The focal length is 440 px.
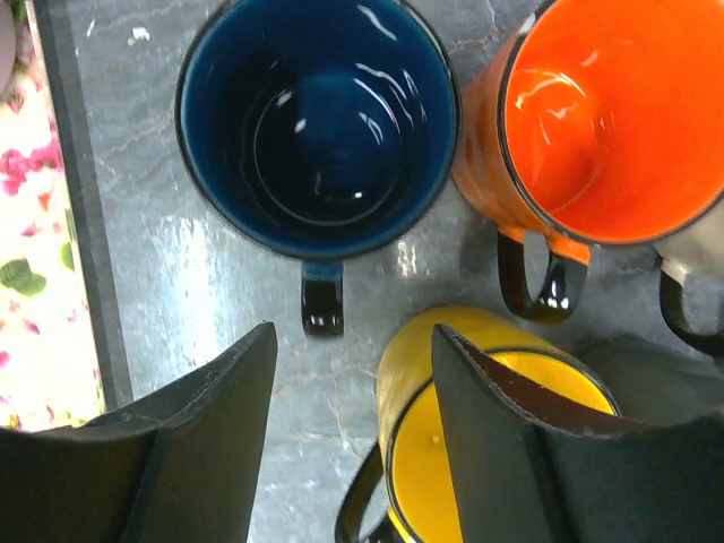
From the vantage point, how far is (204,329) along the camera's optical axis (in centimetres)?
23.1

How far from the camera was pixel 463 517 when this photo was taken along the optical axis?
106mm

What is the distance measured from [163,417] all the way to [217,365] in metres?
0.03

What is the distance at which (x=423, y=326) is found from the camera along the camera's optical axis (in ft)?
0.67

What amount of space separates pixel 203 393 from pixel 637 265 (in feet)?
0.76

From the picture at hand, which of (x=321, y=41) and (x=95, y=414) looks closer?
(x=321, y=41)

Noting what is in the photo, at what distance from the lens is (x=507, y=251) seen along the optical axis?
20.6 cm

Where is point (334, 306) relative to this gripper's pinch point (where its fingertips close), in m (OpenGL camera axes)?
(-0.007, 0.009, -0.007)

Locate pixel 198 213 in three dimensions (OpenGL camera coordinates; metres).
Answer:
(-0.081, 0.030, -0.222)

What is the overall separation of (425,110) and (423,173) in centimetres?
2.3

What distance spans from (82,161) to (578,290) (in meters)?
0.23

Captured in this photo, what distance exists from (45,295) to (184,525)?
0.20 m

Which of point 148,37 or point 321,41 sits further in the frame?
point 148,37

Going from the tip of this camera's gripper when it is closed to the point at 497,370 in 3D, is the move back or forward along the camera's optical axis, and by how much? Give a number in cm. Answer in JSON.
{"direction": "back", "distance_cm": 4.9}

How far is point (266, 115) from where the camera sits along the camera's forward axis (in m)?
0.20

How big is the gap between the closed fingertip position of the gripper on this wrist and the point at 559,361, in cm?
7.1

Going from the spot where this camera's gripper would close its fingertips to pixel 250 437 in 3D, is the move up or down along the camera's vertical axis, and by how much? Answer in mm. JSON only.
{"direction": "down", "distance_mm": 21}

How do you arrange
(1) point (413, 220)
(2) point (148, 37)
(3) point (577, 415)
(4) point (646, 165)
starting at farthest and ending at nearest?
(2) point (148, 37)
(4) point (646, 165)
(1) point (413, 220)
(3) point (577, 415)

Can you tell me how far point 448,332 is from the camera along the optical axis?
5.19 inches

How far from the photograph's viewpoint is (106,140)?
21.6 centimetres

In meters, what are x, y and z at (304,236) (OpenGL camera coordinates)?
(-0.019, 0.012, -0.156)

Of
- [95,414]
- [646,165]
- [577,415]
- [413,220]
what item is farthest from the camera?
[95,414]

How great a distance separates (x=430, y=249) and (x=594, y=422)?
6.46 inches

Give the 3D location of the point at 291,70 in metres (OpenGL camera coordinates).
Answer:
(-0.028, 0.083, -0.180)

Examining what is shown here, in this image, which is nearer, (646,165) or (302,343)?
(646,165)

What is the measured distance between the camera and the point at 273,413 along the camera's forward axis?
238mm

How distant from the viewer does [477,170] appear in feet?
0.57
